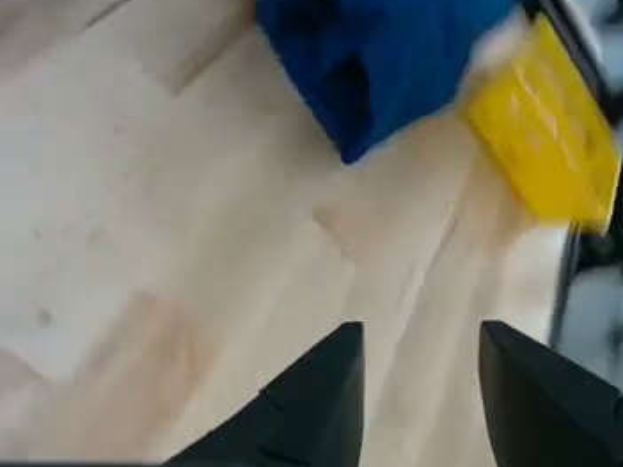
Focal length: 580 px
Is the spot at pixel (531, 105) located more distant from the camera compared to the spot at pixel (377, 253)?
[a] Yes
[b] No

[a] Yes

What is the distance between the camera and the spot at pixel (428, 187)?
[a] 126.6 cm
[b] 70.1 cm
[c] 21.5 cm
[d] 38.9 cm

[d] 38.9 cm

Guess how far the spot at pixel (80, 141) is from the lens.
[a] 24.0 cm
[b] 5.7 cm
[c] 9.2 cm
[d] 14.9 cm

[a] 24.0 cm

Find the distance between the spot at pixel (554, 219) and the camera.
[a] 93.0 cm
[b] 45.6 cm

[b] 45.6 cm

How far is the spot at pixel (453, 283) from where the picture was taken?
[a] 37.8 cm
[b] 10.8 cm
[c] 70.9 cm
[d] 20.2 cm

[a] 37.8 cm

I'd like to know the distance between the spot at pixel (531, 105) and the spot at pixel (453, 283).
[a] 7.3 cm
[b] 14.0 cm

[b] 14.0 cm

